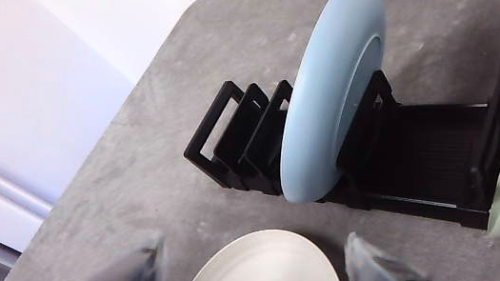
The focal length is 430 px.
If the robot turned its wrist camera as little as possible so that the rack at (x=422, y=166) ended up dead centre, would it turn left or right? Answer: right
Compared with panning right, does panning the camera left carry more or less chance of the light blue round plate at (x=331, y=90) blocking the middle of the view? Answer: less
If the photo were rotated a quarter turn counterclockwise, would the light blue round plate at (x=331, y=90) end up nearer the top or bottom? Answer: top
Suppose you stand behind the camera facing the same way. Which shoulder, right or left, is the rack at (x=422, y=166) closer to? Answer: right
